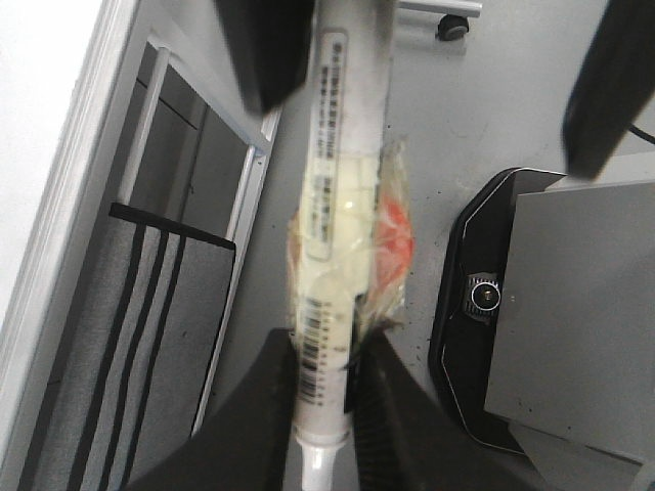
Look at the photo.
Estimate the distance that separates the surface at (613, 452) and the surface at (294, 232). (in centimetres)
Just about 56.6 cm.
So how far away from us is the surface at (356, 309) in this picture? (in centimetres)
I'd estimate 10.5 cm.
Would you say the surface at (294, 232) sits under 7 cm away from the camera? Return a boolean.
false
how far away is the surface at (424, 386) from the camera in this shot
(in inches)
40.0 in from the camera.
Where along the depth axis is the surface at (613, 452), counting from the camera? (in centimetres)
Approximately 52.5 cm.
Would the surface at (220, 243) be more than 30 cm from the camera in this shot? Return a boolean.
true
